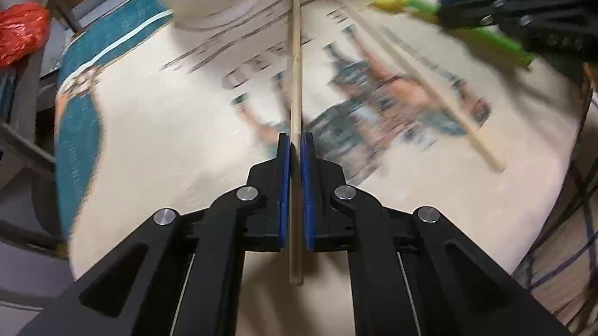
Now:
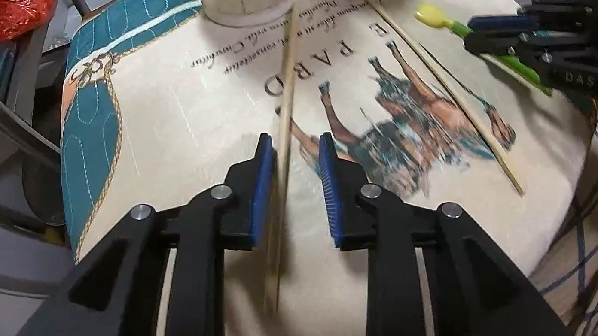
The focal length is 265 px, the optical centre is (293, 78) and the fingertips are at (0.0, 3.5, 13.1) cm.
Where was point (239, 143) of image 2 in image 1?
[204, 137]
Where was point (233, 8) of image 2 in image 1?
[195, 12]
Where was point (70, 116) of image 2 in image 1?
[62, 126]
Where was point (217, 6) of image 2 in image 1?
[180, 12]
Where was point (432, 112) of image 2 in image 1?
[391, 91]
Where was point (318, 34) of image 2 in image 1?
[276, 27]
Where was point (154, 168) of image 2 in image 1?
[132, 166]
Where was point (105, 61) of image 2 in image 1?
[90, 73]
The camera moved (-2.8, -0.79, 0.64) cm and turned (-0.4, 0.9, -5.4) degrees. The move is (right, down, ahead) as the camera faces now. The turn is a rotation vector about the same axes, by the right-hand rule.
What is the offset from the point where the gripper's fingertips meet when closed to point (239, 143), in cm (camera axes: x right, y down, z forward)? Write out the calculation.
Same point in image 1: (204, 137)
Lens distortion: too large to triangulate
Depth ≈ 13.0 cm
Right of the camera = (x - centre x) × depth / focal length = (239 - 293) × 13.0 / 265 = -2.6 cm
Down from the camera = (y - centre y) × depth / focal length = (143 - 78) × 13.0 / 265 = 3.2 cm
From the fingertips = (right, down, depth) - fingertips = (-2.6, 3.2, 13.0) - (0.0, 3.5, 13.1) = (-2.6, -0.3, -0.1) cm
Would closing now pinch that exact spot? maybe
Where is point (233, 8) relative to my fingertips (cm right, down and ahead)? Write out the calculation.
Same point in image 1: (195, 12)
Lens distortion: too large to triangulate
Depth ≈ 16.6 cm
Right of the camera ≈ -3.9 cm
Down from the camera ≈ -4.6 cm
From the fingertips = (right, down, depth) - fingertips = (-3.9, -4.6, 16.6) - (0.0, 3.5, 13.1) = (-3.9, -8.1, 3.5) cm
Would closing now pinch that exact spot? no
